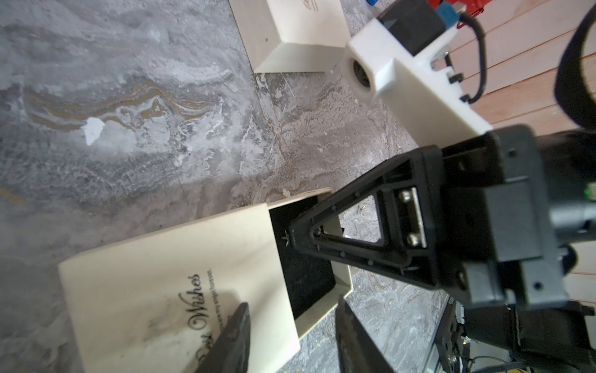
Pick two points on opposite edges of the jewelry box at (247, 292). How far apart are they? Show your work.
Actual size ≈ 14.2 cm
Endpoints: (74, 335), (348, 268)
Apparent size = √((348 - 74)² + (335 - 268)²) = 282 px
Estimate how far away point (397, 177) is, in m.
0.109
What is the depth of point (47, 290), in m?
0.084
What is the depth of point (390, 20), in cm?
10.6
